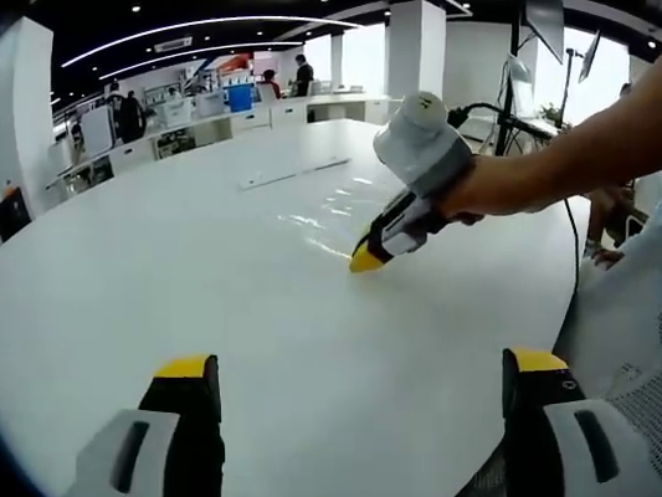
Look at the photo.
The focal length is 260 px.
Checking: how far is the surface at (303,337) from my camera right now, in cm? 24.2 cm
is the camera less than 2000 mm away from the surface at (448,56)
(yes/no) No
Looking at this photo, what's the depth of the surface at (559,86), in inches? 86.6 in
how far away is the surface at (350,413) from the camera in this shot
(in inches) 7.0 in
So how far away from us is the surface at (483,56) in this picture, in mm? 2886 mm
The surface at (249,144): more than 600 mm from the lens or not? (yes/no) Yes
